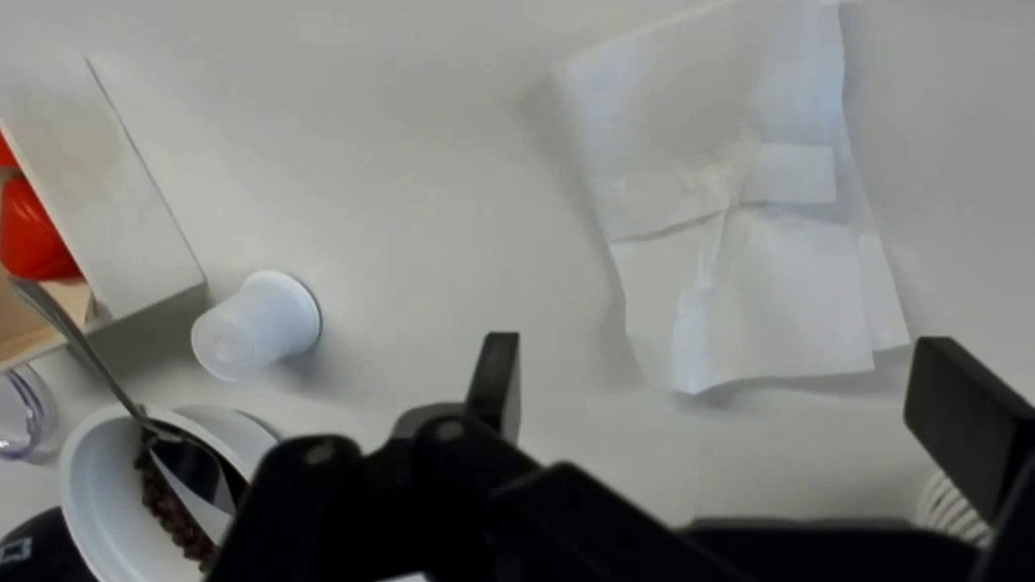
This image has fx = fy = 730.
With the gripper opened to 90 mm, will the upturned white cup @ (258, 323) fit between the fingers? Yes.
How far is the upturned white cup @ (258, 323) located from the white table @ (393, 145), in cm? The distance is about 11.2 cm.
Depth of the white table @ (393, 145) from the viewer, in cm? About 35.3 cm from the camera.
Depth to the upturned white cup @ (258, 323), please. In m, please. Close to 0.363 m.
